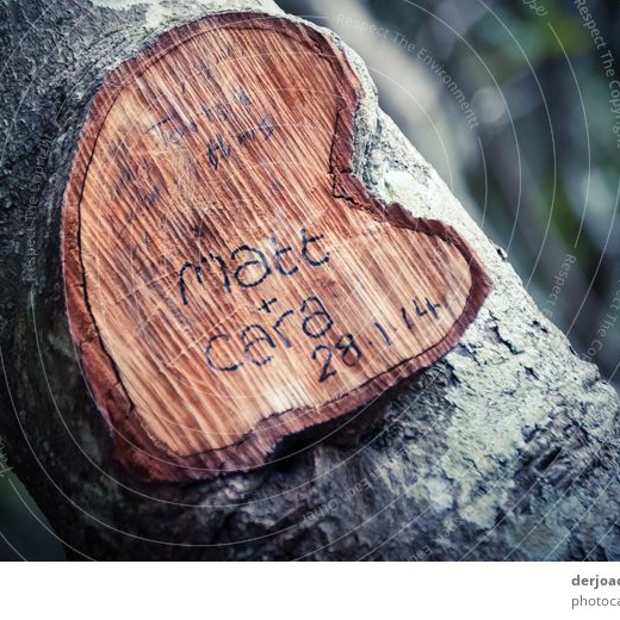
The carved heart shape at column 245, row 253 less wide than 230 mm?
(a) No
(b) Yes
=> b
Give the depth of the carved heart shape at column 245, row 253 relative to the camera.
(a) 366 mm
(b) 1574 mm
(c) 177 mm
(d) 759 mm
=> a
